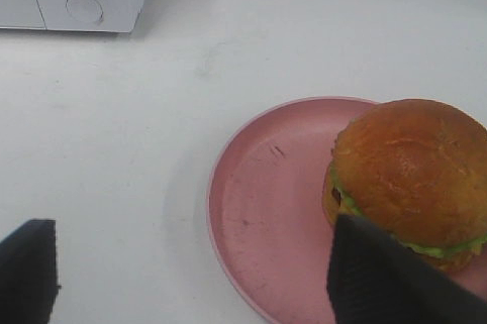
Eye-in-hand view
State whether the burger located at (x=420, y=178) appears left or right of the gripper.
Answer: right
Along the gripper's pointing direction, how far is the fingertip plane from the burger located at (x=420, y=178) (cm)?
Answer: approx. 16.4 cm
